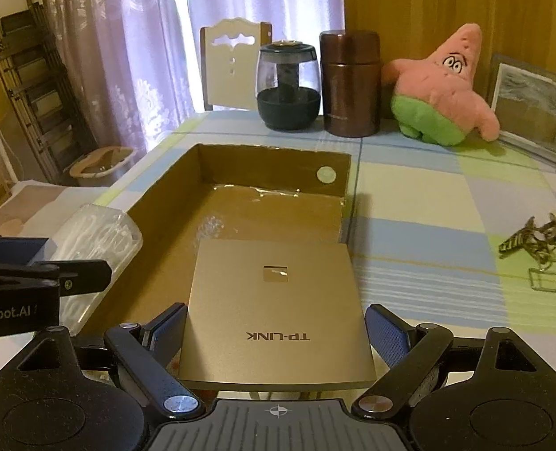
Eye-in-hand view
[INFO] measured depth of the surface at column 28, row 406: 4.4 centimetres
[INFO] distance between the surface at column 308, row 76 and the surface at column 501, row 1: 42.9 centimetres
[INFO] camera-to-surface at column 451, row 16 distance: 47.2 centimetres
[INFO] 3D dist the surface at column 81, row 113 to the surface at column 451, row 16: 215.7 centimetres
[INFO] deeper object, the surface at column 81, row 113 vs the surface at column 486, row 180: The surface at column 81, row 113
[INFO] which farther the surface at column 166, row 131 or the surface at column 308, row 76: The surface at column 166, row 131
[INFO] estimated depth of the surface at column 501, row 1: 41.4 centimetres
